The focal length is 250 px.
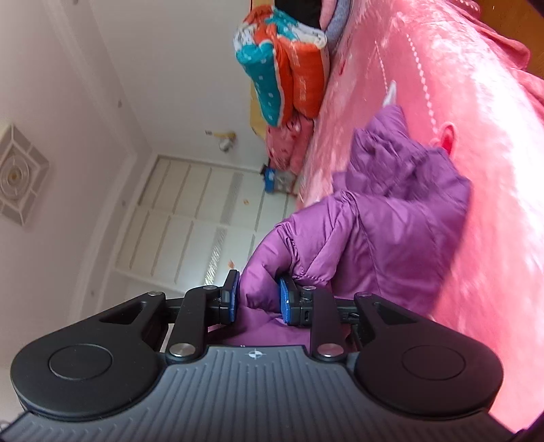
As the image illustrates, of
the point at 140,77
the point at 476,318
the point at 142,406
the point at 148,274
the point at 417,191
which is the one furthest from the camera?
the point at 148,274

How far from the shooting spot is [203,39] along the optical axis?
1494 millimetres

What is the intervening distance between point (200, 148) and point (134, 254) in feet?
4.755

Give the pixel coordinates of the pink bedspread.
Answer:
[493,170]

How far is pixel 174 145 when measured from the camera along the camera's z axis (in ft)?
9.106

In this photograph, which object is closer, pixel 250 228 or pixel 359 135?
pixel 359 135

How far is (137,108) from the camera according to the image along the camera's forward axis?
7.403 ft

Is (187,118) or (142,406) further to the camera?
(187,118)

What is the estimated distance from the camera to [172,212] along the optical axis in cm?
283.1

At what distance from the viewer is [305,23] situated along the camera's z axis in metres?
0.993

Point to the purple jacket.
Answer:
(391, 218)

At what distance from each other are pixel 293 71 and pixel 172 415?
1367 mm

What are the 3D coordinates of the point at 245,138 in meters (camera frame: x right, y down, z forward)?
(-0.249, -0.870, 2.474)

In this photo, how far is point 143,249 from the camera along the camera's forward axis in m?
2.652

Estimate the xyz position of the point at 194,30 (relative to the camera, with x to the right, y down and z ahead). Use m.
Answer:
(-0.563, -1.446, 1.413)

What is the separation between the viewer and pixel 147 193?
2.906m

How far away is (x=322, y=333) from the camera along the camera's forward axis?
0.224 ft

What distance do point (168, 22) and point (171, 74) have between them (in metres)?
0.544

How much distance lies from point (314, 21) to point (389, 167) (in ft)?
3.791
